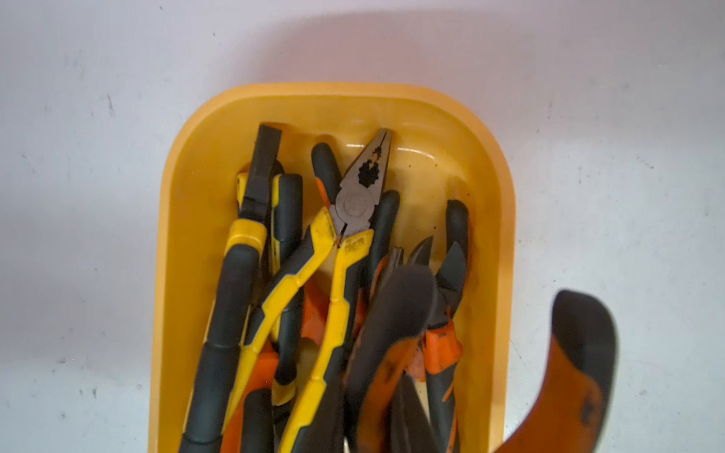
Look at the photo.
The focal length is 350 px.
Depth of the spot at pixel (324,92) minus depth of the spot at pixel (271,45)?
approximately -7.4 centimetres

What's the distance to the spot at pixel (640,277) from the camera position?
approximately 18.4 centimetres

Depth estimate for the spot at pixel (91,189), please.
approximately 25.7 centimetres

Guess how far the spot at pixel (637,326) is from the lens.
approximately 18.6 centimetres

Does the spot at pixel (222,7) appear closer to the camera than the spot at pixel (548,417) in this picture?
no

